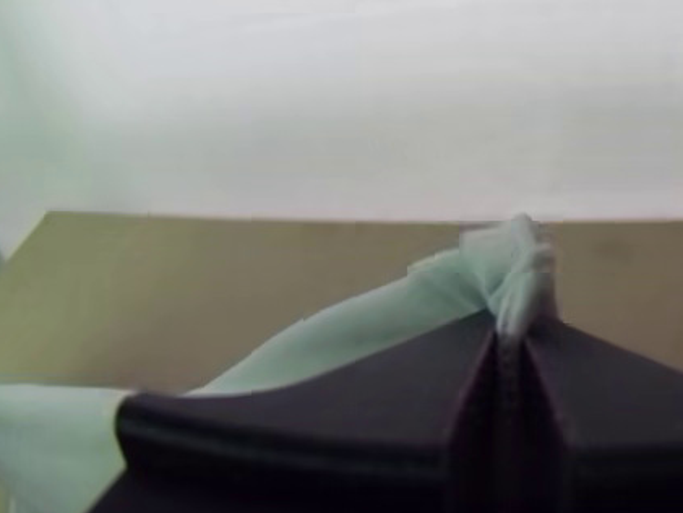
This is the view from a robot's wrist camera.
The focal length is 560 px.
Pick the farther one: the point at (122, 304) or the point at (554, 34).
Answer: the point at (122, 304)
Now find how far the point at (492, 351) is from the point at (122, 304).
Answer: 0.627 metres
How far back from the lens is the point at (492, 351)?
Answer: 0.082 metres
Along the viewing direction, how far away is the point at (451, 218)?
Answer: 0.594 metres
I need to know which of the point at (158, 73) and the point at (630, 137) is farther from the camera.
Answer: the point at (158, 73)
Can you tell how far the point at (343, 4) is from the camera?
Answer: 0.476 metres
